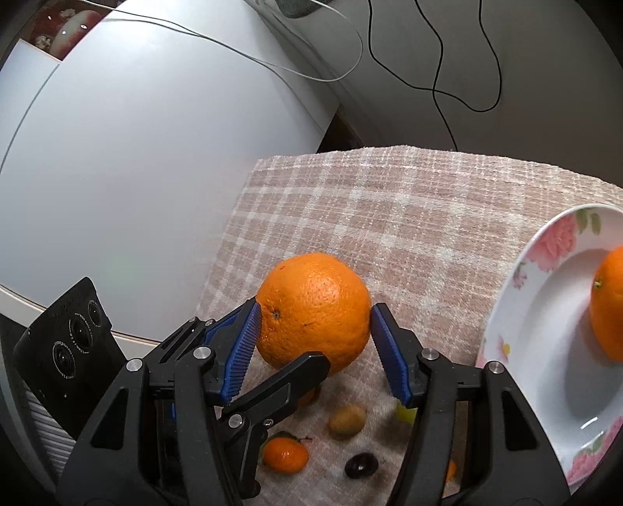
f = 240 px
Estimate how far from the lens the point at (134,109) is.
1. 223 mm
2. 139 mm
1. 223 mm

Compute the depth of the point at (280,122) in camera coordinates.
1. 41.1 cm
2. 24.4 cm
1. 41.1 cm

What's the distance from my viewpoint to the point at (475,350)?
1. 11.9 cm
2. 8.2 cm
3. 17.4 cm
1. 11.9 cm

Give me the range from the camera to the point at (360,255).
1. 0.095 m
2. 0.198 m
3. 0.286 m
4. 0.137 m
2. 0.198 m

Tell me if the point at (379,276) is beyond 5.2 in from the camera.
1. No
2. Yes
2. Yes

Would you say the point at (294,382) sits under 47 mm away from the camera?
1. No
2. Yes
1. No

